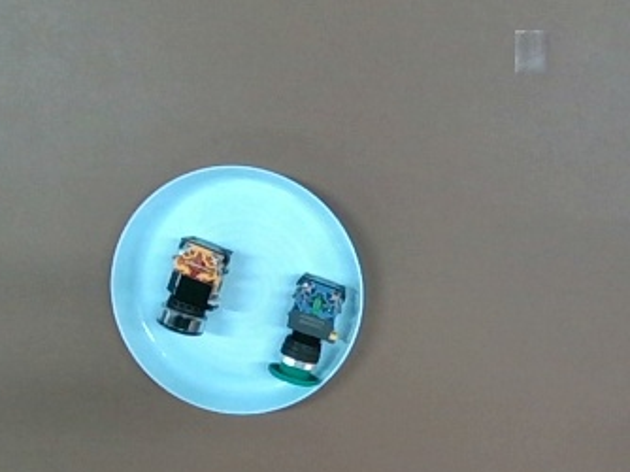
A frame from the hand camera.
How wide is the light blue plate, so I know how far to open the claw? around 0.186 metres
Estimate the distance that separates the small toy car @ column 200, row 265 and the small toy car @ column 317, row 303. around 0.088 metres
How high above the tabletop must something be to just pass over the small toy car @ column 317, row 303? around 0.031 metres
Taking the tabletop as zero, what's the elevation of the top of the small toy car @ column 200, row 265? around 0.028 metres
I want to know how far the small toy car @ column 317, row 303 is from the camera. around 0.529 metres
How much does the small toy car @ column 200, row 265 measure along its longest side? around 0.069 metres
